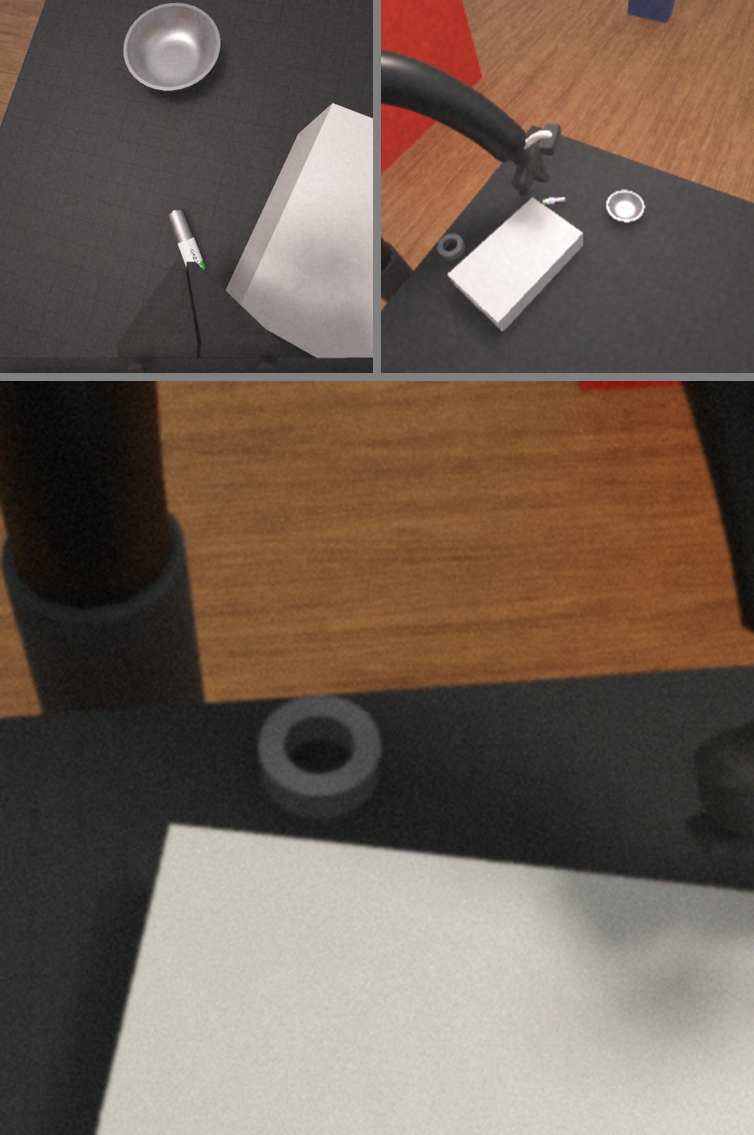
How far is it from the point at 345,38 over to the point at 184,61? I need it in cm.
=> approx. 14.4 centimeters
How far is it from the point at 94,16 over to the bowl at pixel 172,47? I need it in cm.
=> approx. 9.2 centimeters
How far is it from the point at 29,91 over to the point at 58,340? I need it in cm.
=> approx. 23.1 centimeters
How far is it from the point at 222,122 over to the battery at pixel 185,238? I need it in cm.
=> approx. 10.7 centimeters
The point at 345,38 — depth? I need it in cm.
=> approx. 22.9 centimeters
